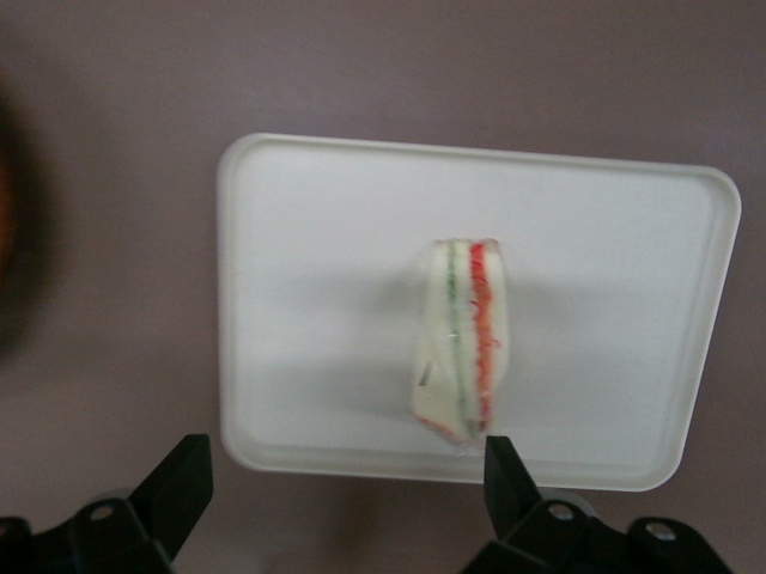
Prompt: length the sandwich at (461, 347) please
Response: 14.7 cm

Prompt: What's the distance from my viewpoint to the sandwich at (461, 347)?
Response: 32.5 cm

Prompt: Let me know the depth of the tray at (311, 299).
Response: 35.9 cm

